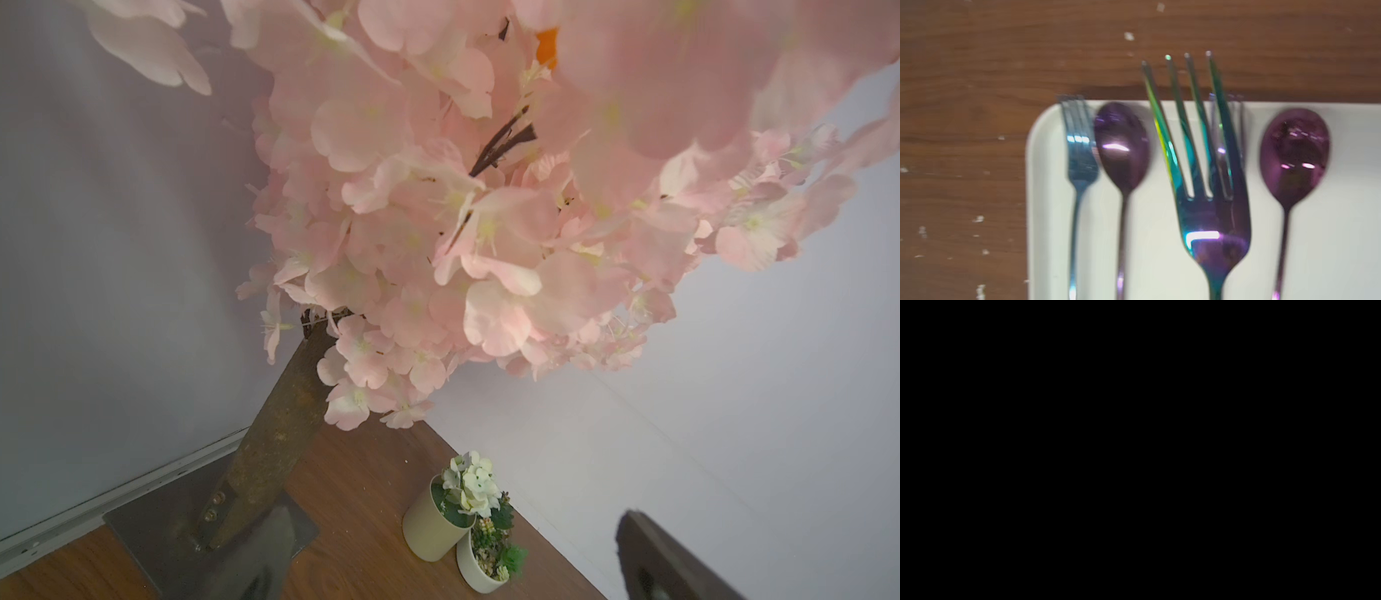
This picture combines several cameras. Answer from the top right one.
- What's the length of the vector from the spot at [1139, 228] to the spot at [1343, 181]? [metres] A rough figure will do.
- 0.14 m.
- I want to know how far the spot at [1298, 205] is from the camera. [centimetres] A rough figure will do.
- 17 cm.
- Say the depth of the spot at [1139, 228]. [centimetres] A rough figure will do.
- 21 cm.
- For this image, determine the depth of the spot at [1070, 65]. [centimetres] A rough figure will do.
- 23 cm.
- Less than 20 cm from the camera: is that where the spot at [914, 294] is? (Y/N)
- N.
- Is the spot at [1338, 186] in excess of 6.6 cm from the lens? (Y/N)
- Y.
